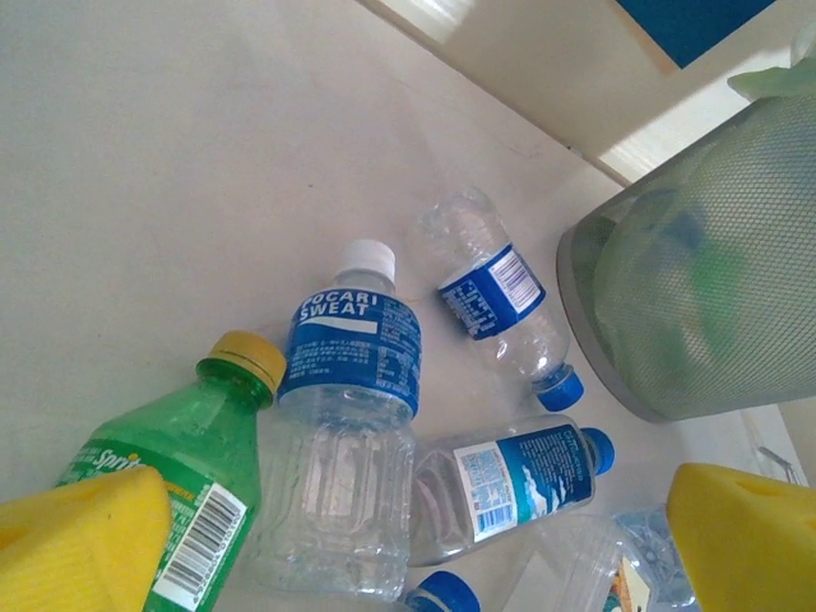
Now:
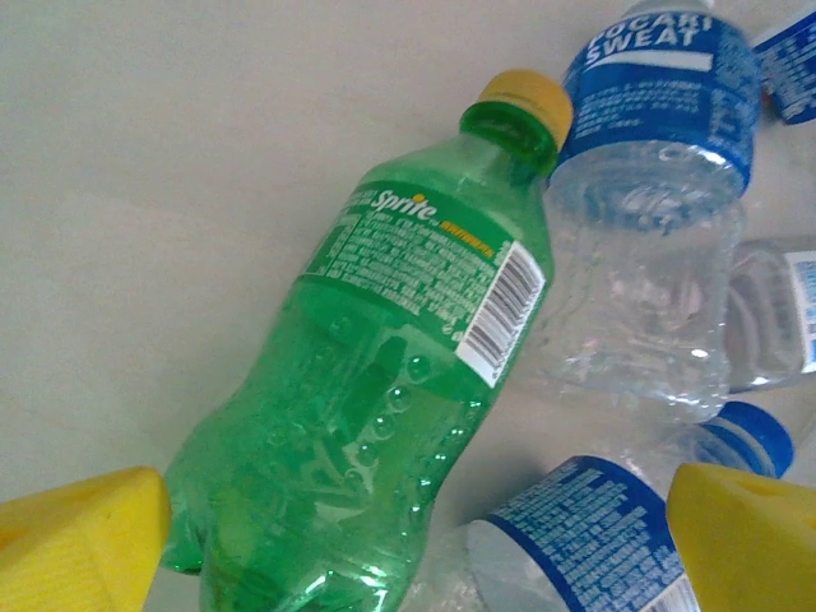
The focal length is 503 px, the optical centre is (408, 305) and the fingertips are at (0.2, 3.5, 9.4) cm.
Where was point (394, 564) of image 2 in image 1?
out of view
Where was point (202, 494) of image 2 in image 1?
out of view
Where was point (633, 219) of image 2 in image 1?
[327, 442]
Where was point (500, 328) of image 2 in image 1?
[200, 558]
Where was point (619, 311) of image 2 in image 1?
[312, 522]
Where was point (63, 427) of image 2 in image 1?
out of view
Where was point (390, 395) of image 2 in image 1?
out of view
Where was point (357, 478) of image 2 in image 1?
out of view
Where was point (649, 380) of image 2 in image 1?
[334, 578]
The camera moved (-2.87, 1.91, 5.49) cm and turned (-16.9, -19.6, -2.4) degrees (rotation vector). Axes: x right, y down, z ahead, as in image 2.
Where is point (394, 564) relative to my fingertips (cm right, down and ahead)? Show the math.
In image 1: out of view, so can't triangulate
Depth ≈ 10.1 cm
Right of the camera = (x − centre x) × depth ÷ focal length = (394 − 408) × 10.1 ÷ 503 = -0.3 cm
Down from the camera = (y − centre y) × depth ÷ focal length = (564 − 305) × 10.1 ÷ 503 = 5.2 cm
From the fingertips = (right, down, depth) − fingertips = (-0.3, 5.2, 10.1) − (0.2, 3.5, 9.4) = (-0.5, 1.7, 0.7) cm
Would the fingertips close on that exact spot? no
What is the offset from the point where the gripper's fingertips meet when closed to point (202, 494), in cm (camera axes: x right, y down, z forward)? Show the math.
In image 1: out of view, so can't triangulate
Depth ≈ 10.0 cm
Right of the camera = (x − centre x) × depth ÷ focal length = (202 − 408) × 10.0 ÷ 503 = -4.1 cm
Down from the camera = (y − centre y) × depth ÷ focal length = (494 − 305) × 10.0 ÷ 503 = 3.8 cm
From the fingertips = (right, down, depth) − fingertips = (-4.1, 3.8, 10.0) − (0.2, 3.5, 9.4) = (-4.3, 0.3, 0.6) cm
Would the fingertips close on that exact spot? maybe
